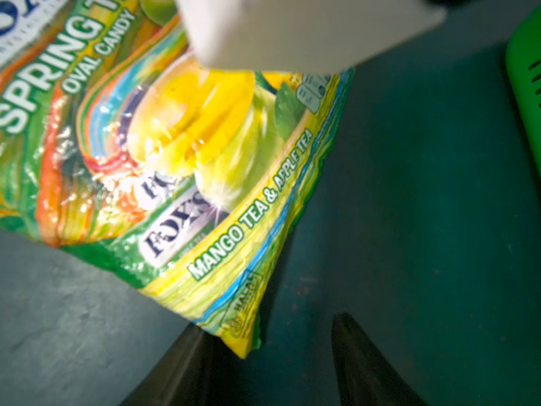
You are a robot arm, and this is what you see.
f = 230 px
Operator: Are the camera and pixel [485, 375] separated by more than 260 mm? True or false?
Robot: false
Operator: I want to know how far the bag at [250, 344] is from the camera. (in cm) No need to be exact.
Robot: 8 cm
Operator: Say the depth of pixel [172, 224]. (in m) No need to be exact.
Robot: 0.07 m
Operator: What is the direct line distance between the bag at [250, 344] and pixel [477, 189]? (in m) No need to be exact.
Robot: 0.17 m
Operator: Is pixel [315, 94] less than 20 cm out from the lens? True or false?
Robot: true
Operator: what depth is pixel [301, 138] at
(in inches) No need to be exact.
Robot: 4 in
